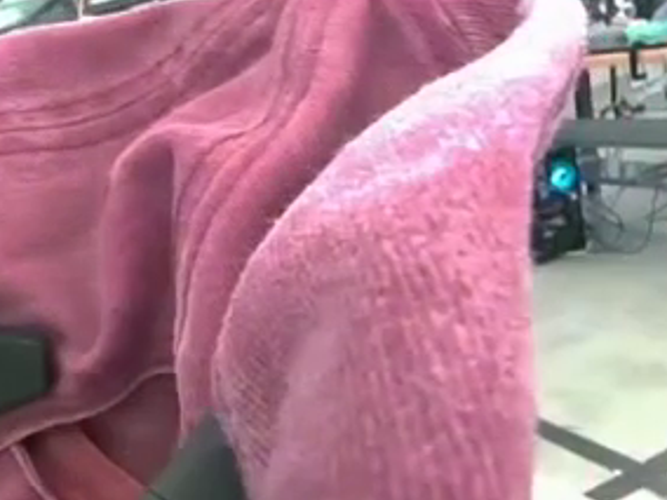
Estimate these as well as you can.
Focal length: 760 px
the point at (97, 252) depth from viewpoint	15.3 cm.
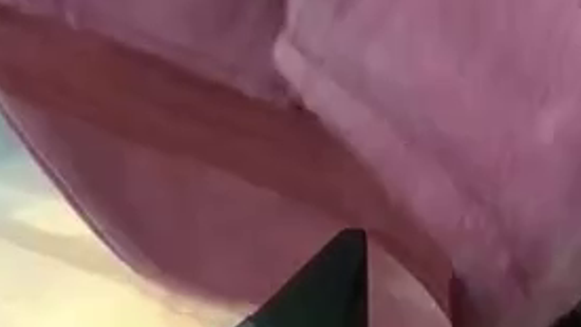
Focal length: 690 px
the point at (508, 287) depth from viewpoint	7.9 cm.
